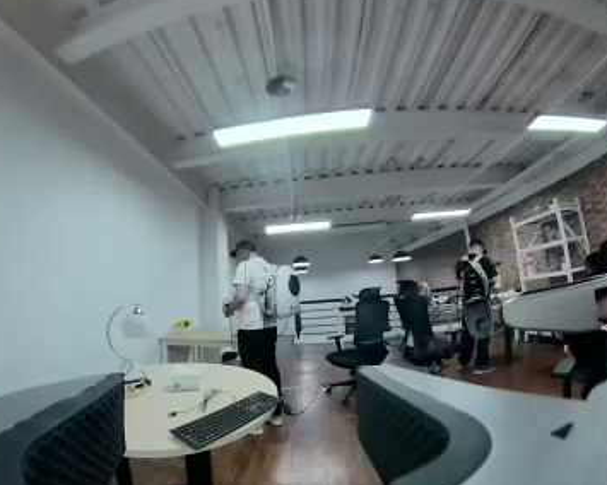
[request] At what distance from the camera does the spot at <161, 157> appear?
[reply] 233 centimeters
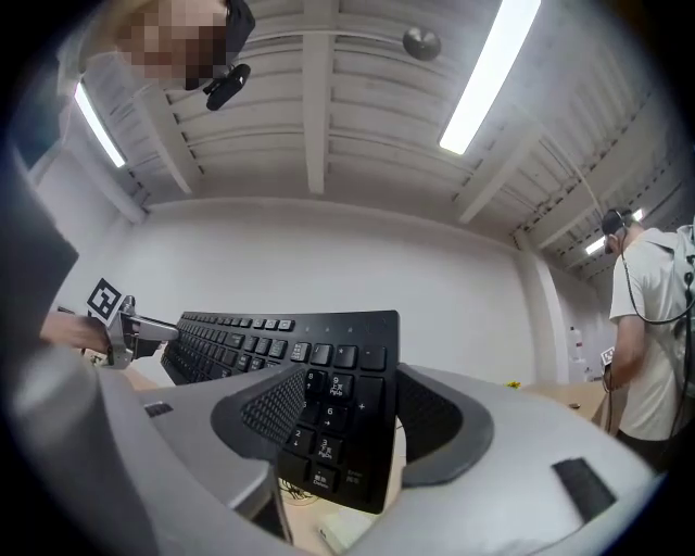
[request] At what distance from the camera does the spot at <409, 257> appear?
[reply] 151 centimeters
